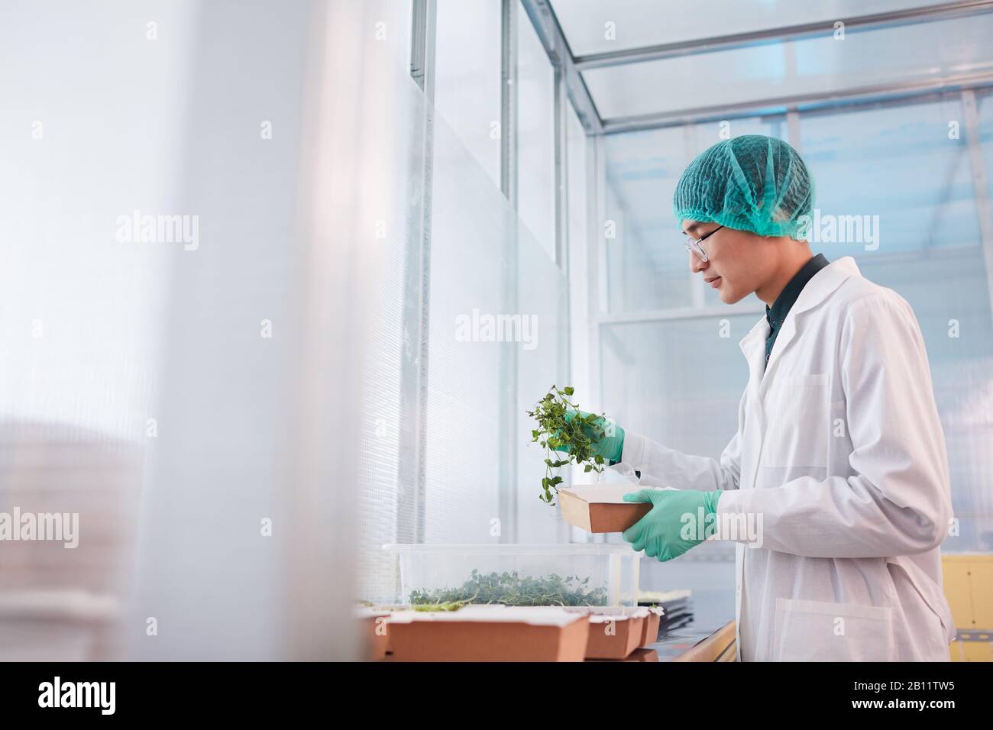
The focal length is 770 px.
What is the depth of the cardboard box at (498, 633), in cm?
95.6
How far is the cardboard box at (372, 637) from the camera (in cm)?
99.4
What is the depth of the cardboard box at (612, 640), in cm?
106.8
